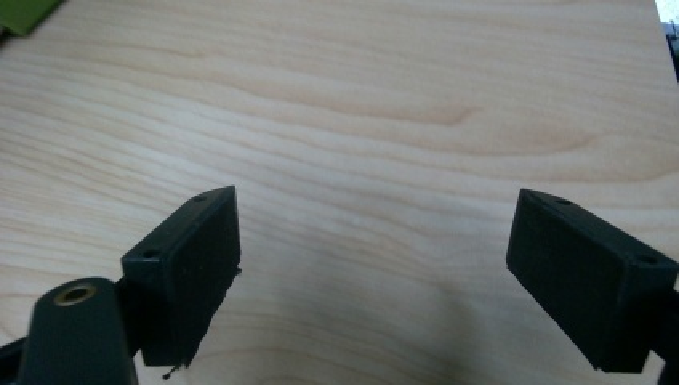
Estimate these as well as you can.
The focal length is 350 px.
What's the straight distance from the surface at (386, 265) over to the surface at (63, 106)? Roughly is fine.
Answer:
approximately 16 centimeters
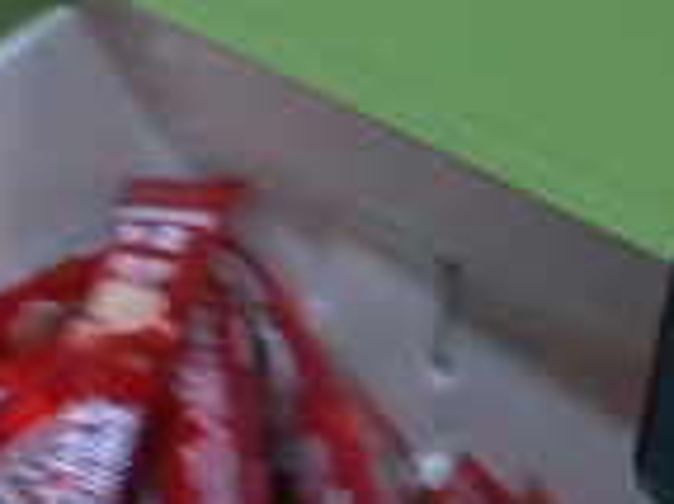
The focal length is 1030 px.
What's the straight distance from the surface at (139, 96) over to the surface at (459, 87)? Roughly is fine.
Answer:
approximately 8 centimeters
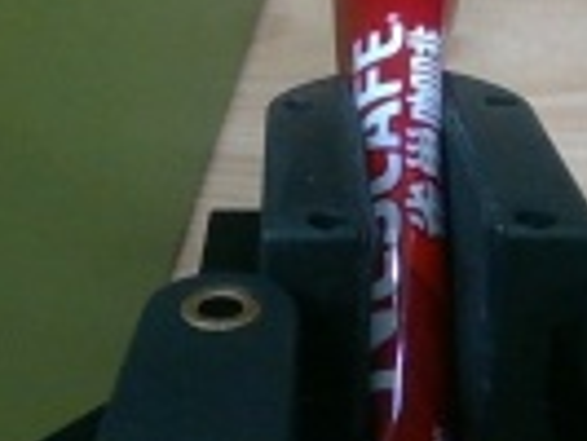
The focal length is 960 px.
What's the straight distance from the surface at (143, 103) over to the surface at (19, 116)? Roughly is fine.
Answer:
approximately 4 centimeters
